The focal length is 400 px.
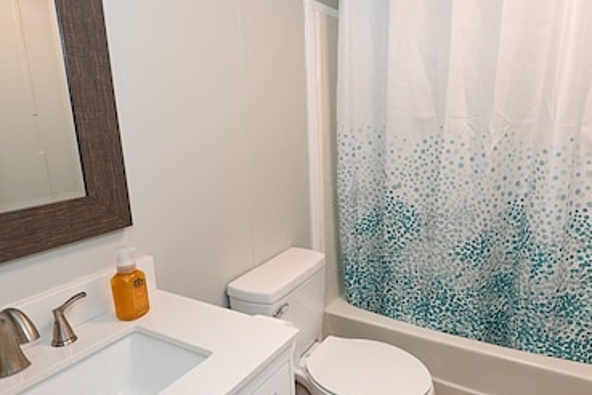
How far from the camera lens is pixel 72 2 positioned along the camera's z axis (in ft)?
3.25

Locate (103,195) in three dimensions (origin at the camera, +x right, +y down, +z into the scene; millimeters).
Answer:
(-475, -5, 1077)

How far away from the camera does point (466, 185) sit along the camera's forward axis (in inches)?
63.0

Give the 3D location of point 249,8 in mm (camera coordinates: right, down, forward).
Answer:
(-149, -662, 1441)

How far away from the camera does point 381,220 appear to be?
1.88m

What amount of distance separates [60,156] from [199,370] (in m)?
0.60

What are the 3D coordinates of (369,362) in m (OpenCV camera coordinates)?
(0.29, 0.61, 1.45)

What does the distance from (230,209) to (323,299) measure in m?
0.57

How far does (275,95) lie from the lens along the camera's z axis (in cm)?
160

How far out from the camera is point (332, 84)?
192 cm

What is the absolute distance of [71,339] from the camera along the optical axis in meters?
0.98

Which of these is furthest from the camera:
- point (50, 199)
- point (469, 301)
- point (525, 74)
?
point (469, 301)

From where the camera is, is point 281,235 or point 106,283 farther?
point 281,235

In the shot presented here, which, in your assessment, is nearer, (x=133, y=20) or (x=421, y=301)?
(x=133, y=20)

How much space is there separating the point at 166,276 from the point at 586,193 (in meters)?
1.50

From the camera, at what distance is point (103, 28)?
3.43 feet

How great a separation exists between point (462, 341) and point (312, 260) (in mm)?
773

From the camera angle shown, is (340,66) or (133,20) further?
(340,66)

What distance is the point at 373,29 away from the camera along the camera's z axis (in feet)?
5.62

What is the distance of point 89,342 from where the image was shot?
0.98m

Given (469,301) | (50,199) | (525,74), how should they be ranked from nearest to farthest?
(50,199) < (525,74) < (469,301)

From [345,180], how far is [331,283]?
0.55 m

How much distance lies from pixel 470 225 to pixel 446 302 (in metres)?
0.38
